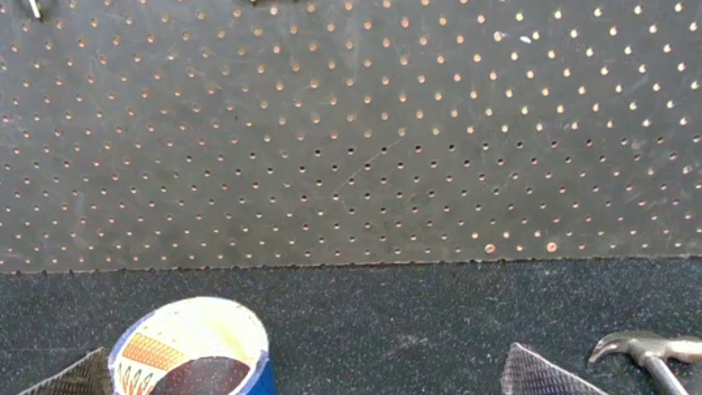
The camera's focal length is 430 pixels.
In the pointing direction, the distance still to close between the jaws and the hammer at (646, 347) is 0.125 m.
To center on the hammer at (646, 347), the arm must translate right.
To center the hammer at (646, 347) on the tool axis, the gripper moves 0.208 m right and 0.119 m down.
